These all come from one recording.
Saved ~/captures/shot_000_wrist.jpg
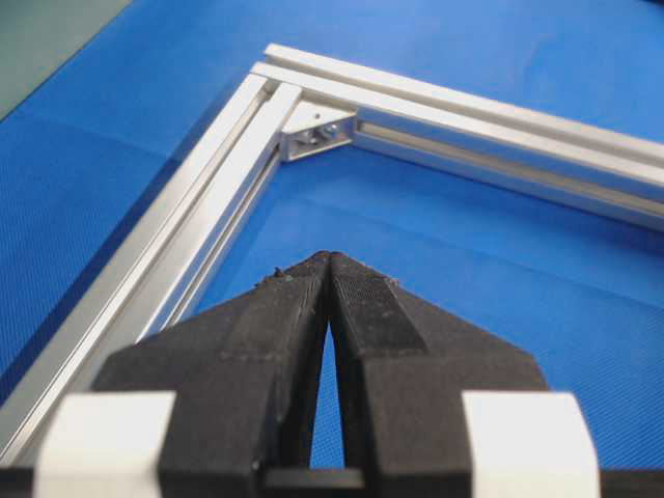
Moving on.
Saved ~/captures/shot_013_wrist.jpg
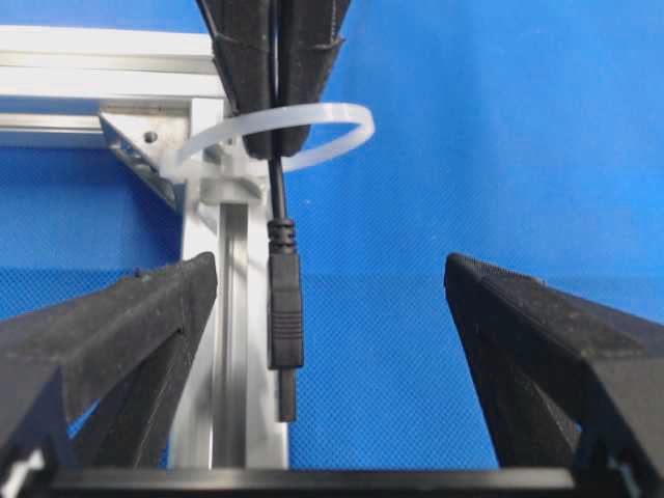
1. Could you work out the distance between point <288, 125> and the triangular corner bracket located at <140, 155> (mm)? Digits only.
76
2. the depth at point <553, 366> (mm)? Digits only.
93
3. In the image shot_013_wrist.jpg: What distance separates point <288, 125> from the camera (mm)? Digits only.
152
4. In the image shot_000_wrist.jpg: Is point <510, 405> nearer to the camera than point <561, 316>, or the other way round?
point <510, 405>
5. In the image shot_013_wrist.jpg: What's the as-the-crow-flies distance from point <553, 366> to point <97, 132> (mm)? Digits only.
178
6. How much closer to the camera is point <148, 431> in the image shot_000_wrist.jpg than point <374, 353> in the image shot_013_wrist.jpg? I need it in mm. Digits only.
141
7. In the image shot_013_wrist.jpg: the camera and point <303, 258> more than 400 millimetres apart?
no
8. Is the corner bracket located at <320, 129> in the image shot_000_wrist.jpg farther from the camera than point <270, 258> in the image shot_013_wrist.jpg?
yes
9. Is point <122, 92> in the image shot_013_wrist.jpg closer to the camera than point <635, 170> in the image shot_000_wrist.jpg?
yes
